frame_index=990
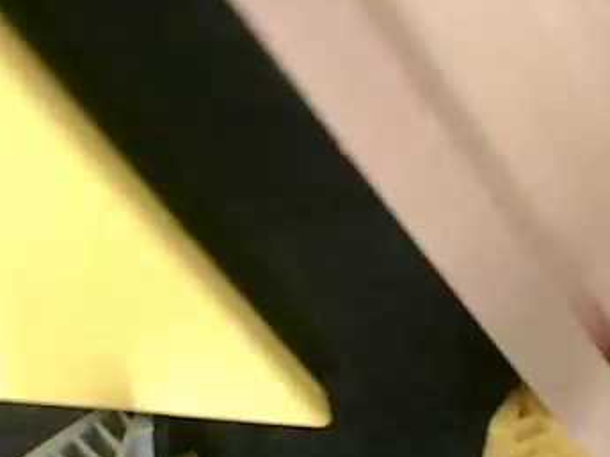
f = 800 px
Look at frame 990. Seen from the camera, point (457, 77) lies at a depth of 10.3 cm.
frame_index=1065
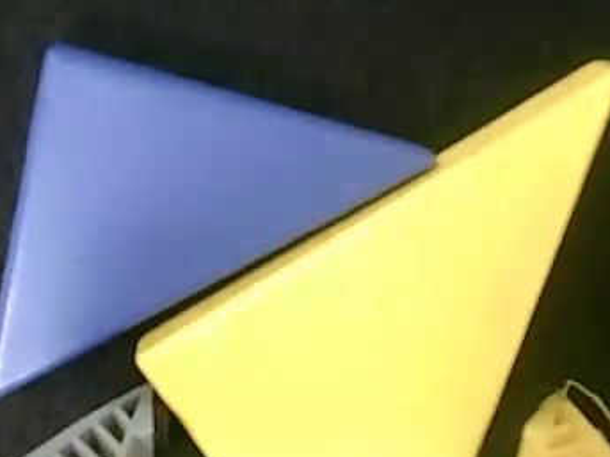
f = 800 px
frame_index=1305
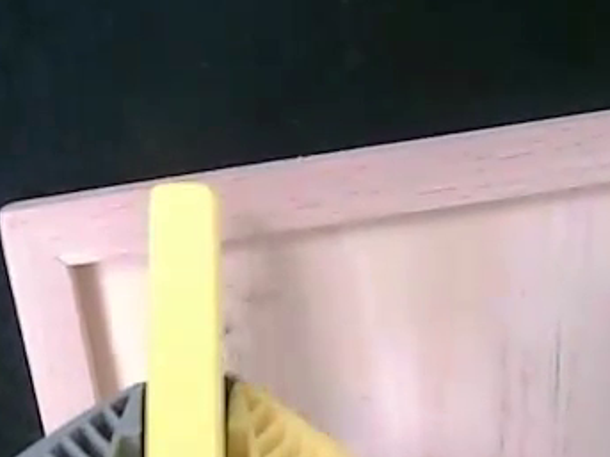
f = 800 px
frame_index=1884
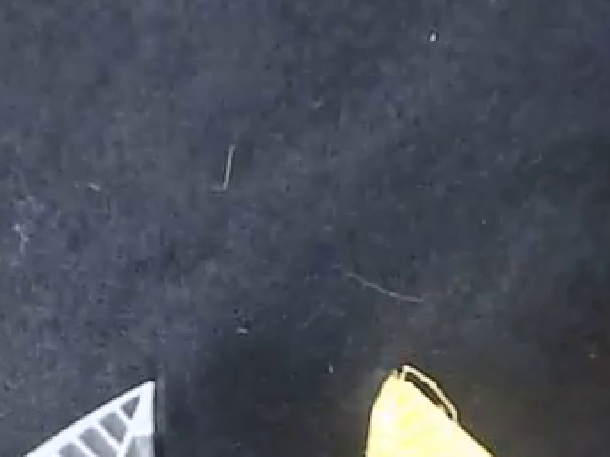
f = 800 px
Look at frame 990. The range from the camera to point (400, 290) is 11.5 cm.
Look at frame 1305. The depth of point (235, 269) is 14.6 cm.
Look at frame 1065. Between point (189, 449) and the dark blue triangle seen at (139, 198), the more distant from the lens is point (189, 449).
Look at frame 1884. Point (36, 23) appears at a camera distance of 13.4 cm.
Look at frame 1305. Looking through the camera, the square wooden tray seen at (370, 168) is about 14.0 cm away.
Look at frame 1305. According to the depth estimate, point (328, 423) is 15.2 cm from the camera.
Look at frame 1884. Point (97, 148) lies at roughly 13.5 cm from the camera.
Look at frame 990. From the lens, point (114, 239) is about 9.9 cm away.
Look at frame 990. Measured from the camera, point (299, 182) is 10.7 cm away.
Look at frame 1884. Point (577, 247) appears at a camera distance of 14.1 cm.
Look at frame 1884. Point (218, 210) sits 13.7 cm from the camera.
